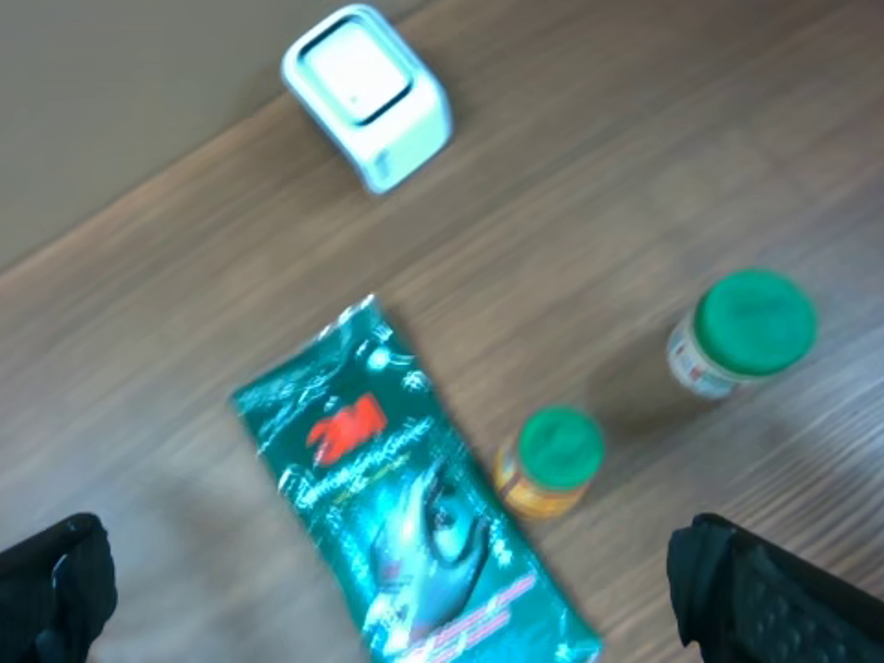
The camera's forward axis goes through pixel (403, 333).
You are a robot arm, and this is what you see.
In cm, what is the displacement from the camera's optical center to the green packet? Use the axes x right, y down, z forward. Answer: [3.6, 17.9, 40.3]
how far is the bottle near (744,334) from the camera along each axis (x right, y down, z forward)? give three numbers in cm. Answer: [21.0, 0.1, 36.4]
